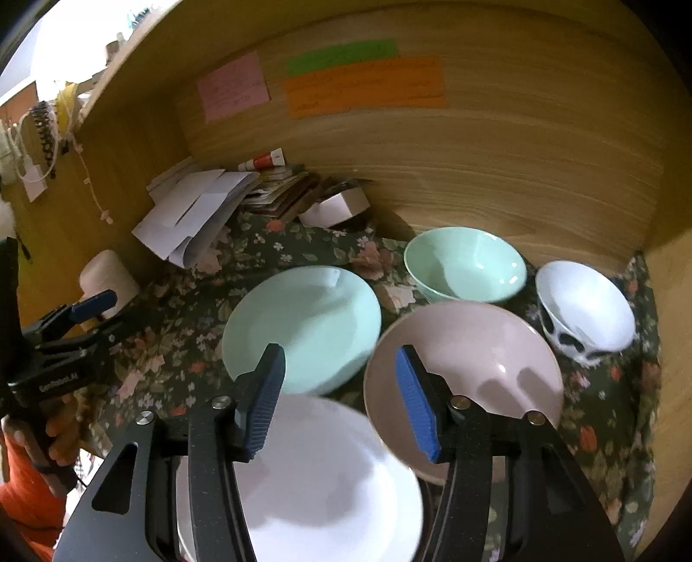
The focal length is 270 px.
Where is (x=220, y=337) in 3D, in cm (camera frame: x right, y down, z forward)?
(-15.2, 6.5, 31.5)

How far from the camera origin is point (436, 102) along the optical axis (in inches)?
9.14

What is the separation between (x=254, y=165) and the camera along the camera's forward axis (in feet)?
1.272

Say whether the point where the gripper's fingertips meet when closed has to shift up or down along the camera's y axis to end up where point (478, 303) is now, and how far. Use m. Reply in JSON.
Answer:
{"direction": "up", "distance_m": 0.022}

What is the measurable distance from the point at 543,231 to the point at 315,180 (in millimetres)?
331

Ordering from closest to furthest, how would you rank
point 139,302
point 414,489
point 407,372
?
point 407,372 → point 414,489 → point 139,302

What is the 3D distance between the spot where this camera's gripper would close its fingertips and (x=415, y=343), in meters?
0.116

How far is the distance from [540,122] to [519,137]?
0.035 meters

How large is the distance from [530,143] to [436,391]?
29.7 cm

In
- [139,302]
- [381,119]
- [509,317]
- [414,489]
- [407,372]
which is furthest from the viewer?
[139,302]

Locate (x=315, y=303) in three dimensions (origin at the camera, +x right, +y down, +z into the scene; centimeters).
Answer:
(-2.9, 2.0, 32.5)

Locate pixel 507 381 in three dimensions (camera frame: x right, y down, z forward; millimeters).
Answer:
(148, 82, 190)

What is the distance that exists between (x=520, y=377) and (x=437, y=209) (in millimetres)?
237

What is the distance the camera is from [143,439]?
0.167 feet

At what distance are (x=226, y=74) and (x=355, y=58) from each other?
0.693 feet

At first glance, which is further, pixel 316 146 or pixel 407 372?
pixel 316 146

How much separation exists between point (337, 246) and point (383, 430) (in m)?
0.221

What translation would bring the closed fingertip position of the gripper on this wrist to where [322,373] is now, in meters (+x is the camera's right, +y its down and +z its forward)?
(-0.017, 0.048, 0.123)

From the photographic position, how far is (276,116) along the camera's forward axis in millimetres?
323

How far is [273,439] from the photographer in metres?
0.200

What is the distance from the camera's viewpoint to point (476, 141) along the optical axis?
0.799 ft

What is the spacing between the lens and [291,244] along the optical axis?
1.046 ft

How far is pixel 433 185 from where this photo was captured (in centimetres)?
31.0

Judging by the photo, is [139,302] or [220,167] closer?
[139,302]

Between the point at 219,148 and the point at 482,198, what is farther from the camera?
the point at 219,148

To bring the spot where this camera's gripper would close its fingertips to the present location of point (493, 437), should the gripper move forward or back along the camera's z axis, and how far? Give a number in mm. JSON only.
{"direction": "back", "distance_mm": 69}

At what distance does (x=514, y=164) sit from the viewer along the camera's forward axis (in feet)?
0.780
